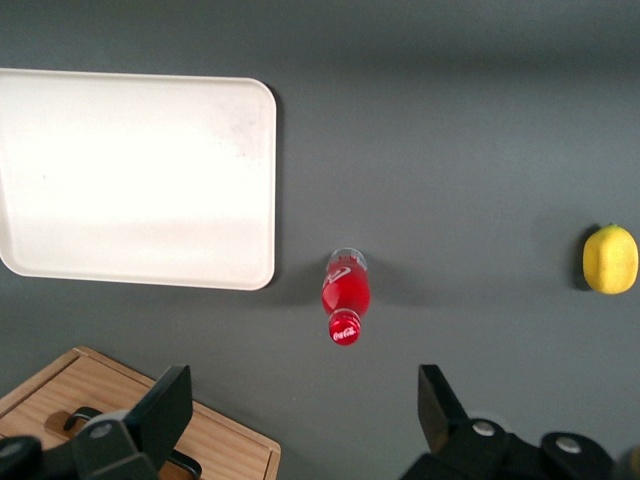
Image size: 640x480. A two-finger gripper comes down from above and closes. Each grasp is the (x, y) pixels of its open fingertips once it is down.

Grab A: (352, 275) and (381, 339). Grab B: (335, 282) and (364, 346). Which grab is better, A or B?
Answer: B

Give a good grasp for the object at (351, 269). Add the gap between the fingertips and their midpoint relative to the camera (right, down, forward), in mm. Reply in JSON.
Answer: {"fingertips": [[317, 327], [370, 303]], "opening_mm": 55, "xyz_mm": [18, 70, 362]}

